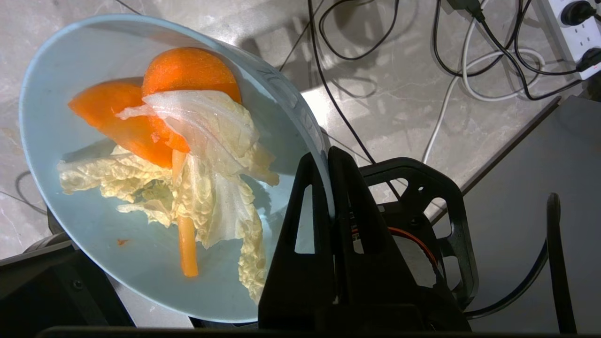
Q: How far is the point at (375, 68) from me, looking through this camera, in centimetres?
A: approx. 64.4 centimetres
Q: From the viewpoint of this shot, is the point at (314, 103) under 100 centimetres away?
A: yes
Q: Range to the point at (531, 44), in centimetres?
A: approx. 61.9 centimetres
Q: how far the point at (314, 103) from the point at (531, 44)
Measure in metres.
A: approx. 0.463 metres
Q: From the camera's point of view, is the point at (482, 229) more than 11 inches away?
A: yes
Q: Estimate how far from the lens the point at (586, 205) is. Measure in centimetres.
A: approx. 50.2 centimetres
